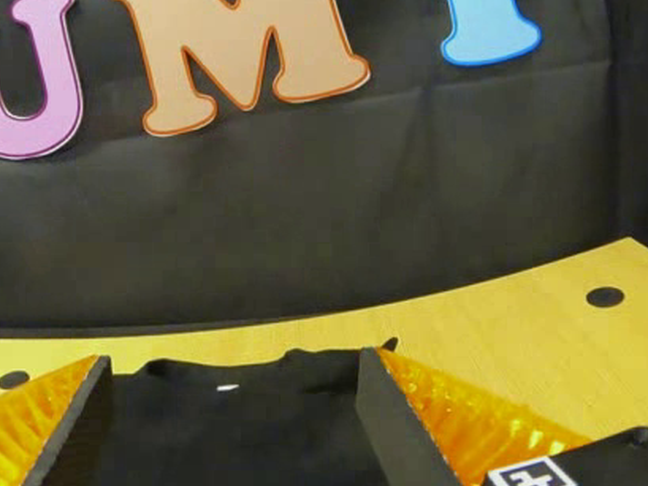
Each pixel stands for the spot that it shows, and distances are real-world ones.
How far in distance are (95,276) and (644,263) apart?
86.7 centimetres

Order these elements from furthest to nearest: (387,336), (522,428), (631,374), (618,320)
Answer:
(387,336), (618,320), (631,374), (522,428)

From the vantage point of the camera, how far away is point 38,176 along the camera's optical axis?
73.8cm

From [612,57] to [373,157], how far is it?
18.03 inches

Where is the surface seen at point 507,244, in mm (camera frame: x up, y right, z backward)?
(-9, 300, -813)

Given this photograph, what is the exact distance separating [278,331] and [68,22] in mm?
615

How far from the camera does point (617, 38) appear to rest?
71.2 centimetres

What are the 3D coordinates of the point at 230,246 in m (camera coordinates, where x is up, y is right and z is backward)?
(-0.005, -0.141, -0.791)

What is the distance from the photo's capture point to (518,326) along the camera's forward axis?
61.9 cm

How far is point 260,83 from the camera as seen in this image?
0.713m

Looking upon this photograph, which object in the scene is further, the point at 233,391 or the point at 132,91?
the point at 132,91

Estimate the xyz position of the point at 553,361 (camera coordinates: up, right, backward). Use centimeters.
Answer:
(-15.2, 25.6, -52.3)

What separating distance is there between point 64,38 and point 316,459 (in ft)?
2.394

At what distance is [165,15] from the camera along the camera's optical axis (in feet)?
2.187

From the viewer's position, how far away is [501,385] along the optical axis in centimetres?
50.8

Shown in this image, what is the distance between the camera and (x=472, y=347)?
0.600m

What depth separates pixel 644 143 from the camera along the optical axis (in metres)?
0.772

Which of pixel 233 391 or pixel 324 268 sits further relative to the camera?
pixel 324 268

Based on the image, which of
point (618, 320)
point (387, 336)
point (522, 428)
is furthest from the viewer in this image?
point (387, 336)

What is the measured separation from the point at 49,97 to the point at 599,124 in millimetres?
886

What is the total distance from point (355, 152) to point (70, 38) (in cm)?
47.9

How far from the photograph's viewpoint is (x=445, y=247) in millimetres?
810
